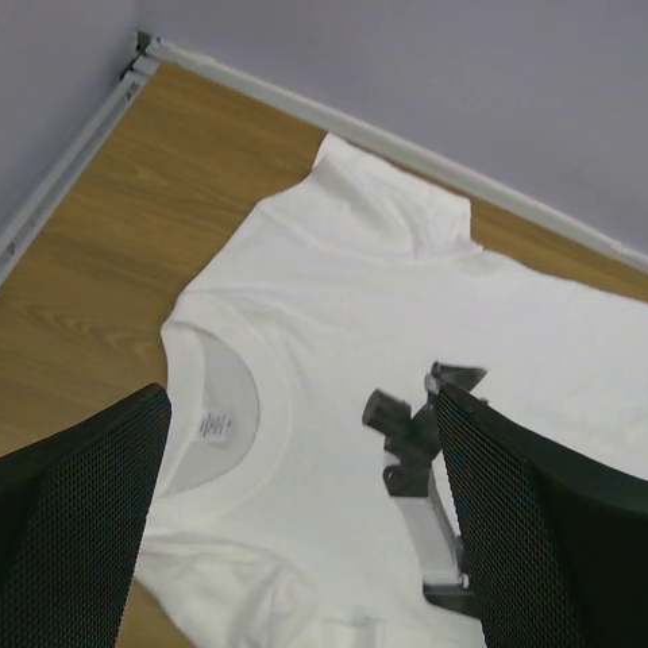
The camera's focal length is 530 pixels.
Q1. how much left or right till im lined up with the small label
[a] left 0.076 metres
[b] right 0.076 metres
A1. a

Q2. What's the left-right separation from the fingertips to the white t-shirt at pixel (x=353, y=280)?
[a] right 0.036 metres
[b] left 0.036 metres
A2. a

